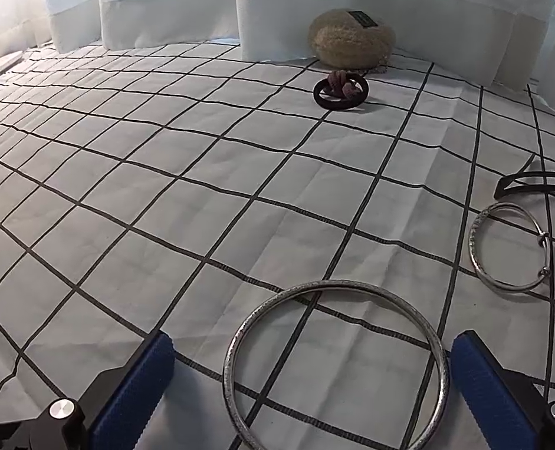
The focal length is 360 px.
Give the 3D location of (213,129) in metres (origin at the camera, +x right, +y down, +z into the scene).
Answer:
(-0.040, -0.058, 0.215)

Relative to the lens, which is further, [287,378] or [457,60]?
[457,60]

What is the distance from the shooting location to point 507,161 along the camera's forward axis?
18.0cm

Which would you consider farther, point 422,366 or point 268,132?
point 268,132

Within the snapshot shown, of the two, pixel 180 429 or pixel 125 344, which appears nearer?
pixel 180 429

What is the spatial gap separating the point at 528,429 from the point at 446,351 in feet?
0.18

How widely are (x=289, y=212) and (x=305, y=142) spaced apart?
57 millimetres

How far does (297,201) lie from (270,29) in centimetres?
19.0

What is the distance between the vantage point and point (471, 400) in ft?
0.28

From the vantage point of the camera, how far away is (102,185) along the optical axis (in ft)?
0.61

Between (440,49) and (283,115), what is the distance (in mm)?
172

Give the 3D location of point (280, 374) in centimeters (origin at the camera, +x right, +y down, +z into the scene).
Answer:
(0.0, 4.8, 10.9)

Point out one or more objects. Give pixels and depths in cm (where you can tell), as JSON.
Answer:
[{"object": "silver bangle", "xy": [335, 381]}, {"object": "checked cloth", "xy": [136, 208], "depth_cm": 17.0}]

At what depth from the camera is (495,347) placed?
0.349ft

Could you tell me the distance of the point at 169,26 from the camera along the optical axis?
356 mm

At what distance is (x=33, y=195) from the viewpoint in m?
0.19

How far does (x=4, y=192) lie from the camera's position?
0.20m

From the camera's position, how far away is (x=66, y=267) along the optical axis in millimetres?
146
